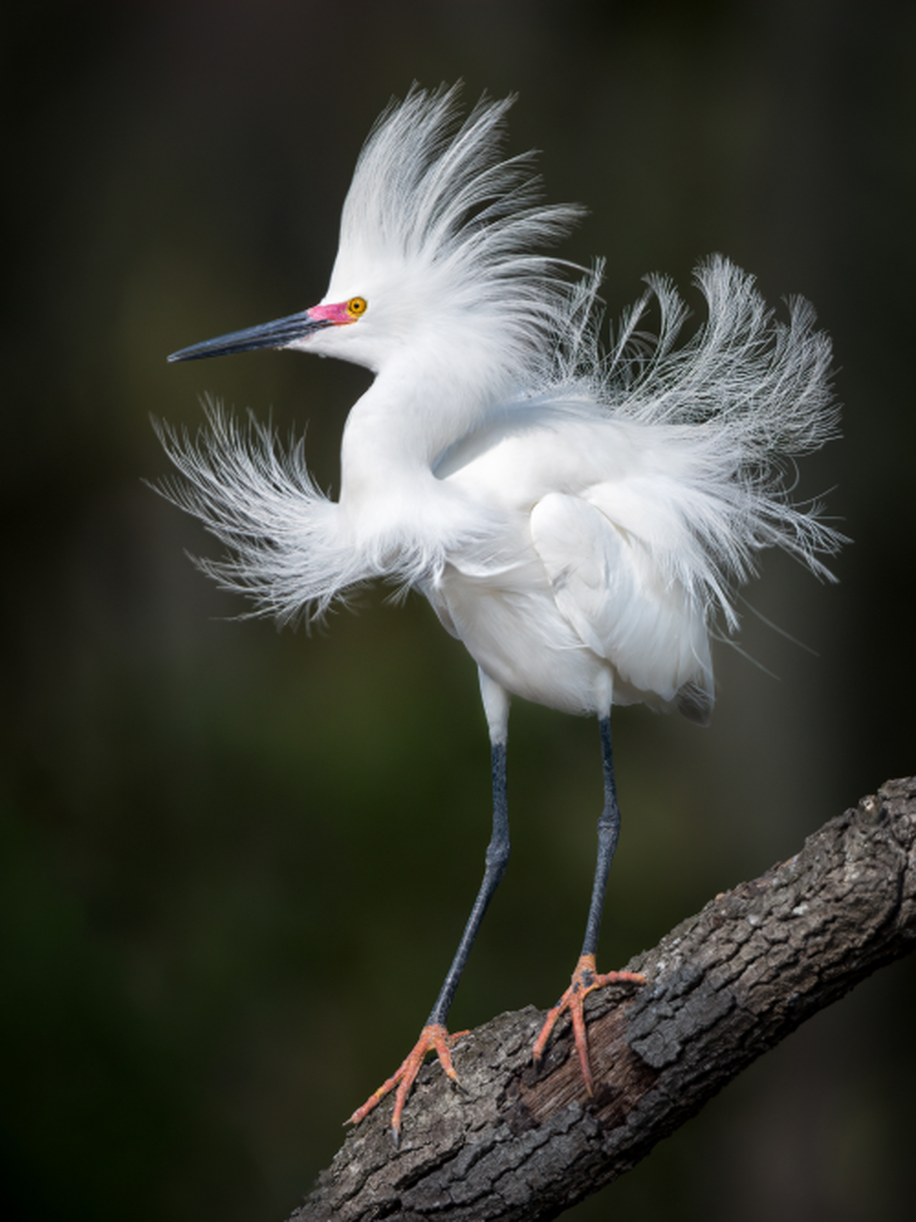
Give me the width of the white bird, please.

about 31.8 cm

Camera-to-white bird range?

about 96.0 cm

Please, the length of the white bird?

about 51.0 cm

